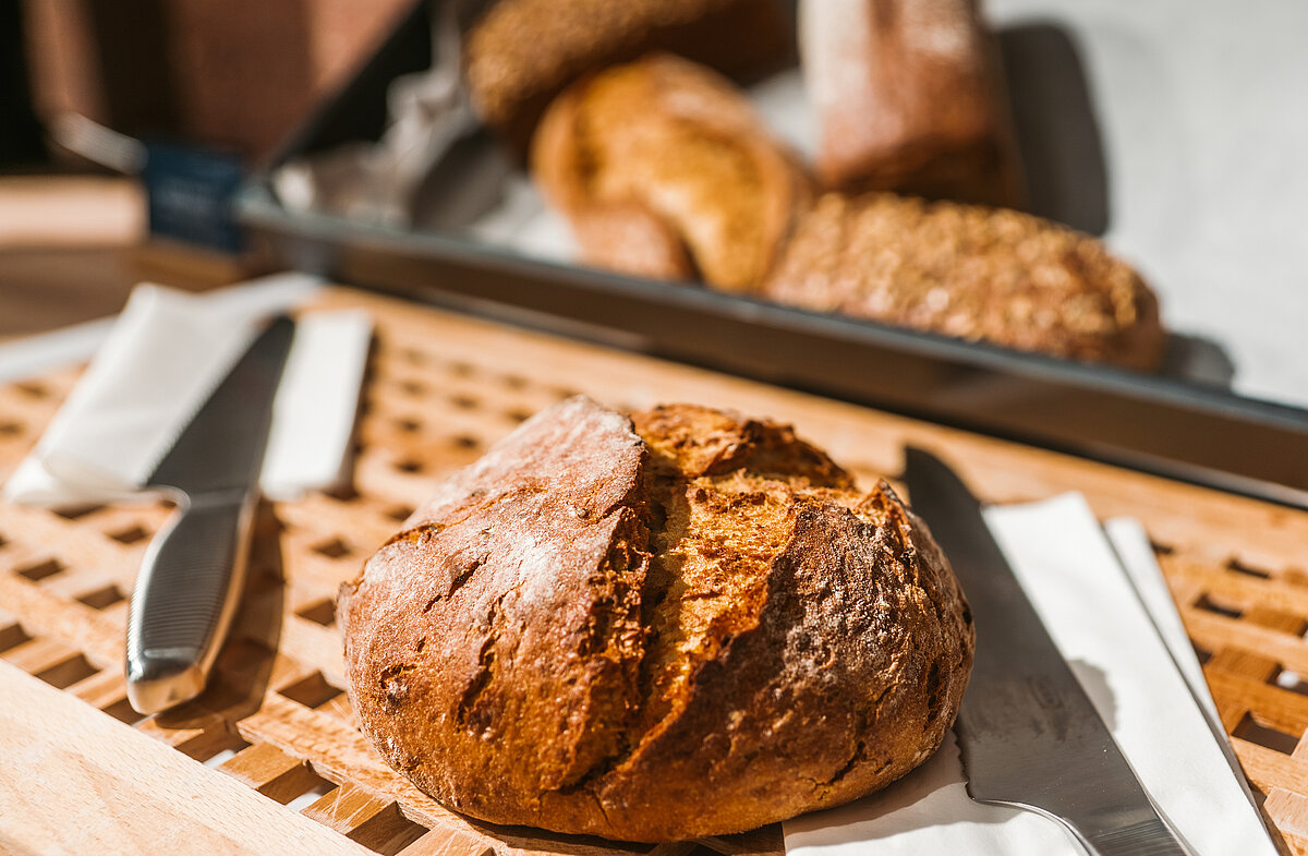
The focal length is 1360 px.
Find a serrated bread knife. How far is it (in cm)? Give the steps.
Location: (202, 530)
Endpoints: (150, 711), (273, 322)
Span in the image = √((273 − 150)² + (711 − 322)²) = 408 px
Physical span ≈ 13.9 cm
Distance = focal length × physical span ÷ span in the image = 1360 × 13.9 ÷ 408 = 46.3 cm
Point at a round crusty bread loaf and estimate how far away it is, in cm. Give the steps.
Location: (656, 628)
Endpoints: (348, 634), (970, 623)
Span in the image = √((970 − 348)² + (634 − 623)²) = 622 px
Physical span ≈ 16.4 cm
Distance = focal length × physical span ÷ span in the image = 1360 × 16.4 ÷ 622 = 35.9 cm
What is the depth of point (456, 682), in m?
0.35
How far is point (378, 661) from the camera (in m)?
0.37
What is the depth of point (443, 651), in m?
0.36
